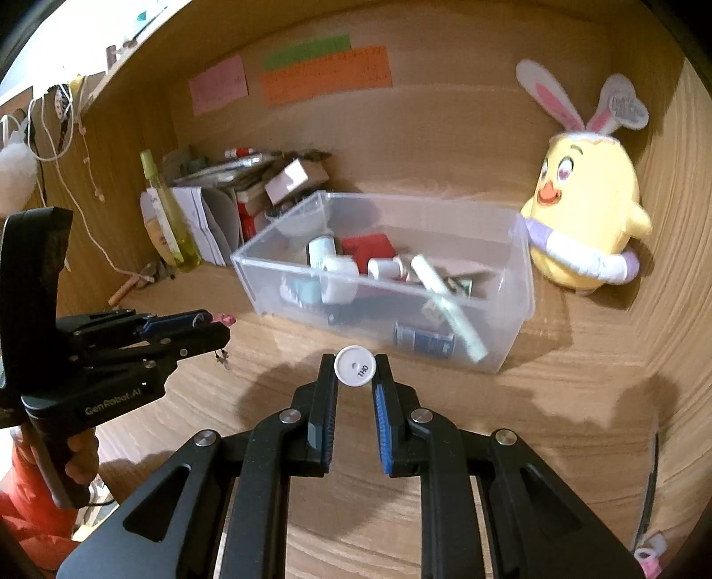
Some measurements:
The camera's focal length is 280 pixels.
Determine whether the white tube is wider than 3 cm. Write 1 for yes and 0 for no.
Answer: 0
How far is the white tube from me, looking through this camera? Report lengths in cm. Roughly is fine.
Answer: 11 cm.
